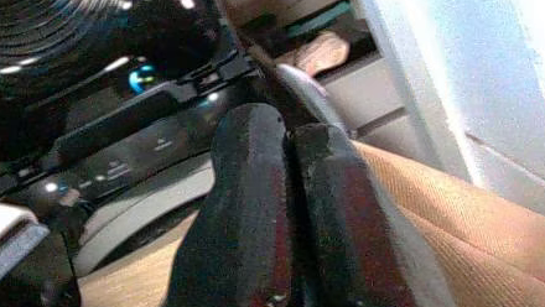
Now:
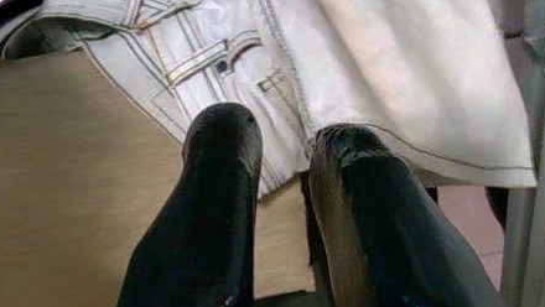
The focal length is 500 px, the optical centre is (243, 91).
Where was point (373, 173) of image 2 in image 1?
on the gripper
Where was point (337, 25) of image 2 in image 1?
hidden
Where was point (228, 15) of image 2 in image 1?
hidden
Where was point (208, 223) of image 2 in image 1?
on the gripper
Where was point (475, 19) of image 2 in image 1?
hidden
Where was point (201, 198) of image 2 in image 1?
on the gripper
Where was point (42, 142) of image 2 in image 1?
out of view
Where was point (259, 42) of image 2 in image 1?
hidden
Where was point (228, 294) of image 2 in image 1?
on the gripper
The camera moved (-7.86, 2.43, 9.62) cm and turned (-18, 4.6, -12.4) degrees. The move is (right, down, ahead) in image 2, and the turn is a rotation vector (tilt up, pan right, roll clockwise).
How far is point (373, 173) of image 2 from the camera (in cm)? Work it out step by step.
Same point in image 1: it moves with the camera, so can't triangulate
Estimated depth ≈ 7.6 cm
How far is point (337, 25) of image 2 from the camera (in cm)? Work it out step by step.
Same point in image 1: hidden, so can't triangulate
Estimated depth ≈ 33.1 cm
